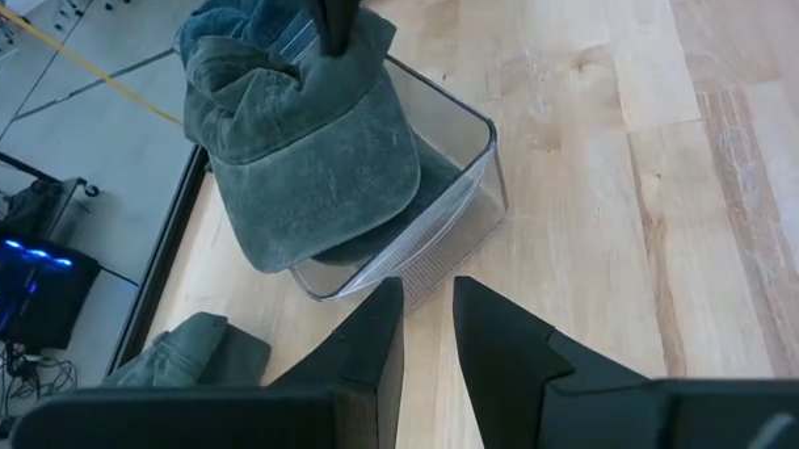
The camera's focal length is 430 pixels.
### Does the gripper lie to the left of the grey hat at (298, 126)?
Nope

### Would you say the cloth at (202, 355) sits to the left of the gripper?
Yep

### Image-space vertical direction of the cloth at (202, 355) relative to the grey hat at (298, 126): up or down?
Down

